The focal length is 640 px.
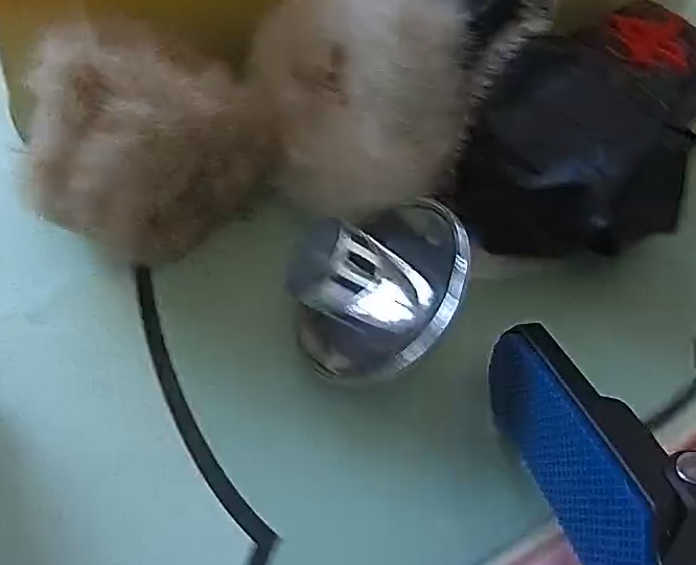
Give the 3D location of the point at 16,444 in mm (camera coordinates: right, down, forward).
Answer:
(-65, 36, 116)

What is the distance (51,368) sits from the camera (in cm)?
12.6

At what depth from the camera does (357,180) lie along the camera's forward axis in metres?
0.141

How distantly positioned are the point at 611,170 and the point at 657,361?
0.048 metres

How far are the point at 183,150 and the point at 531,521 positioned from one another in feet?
0.349

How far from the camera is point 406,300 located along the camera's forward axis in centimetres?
13.6

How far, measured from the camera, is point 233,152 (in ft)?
0.463

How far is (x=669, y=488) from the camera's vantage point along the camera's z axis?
3.05 inches

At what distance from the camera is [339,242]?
14.0 cm

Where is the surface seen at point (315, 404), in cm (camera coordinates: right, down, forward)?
(-0.6, 2.5, 13.0)

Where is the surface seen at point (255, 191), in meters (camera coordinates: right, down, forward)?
(-0.023, -0.022, 0.156)

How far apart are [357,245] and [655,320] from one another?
79 mm

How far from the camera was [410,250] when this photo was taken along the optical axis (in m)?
0.139

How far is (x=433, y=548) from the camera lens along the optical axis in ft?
0.386

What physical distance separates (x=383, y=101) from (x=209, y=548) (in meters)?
0.095

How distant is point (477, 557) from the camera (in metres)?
0.118

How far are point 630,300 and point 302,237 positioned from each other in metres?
0.085

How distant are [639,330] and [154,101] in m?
0.125
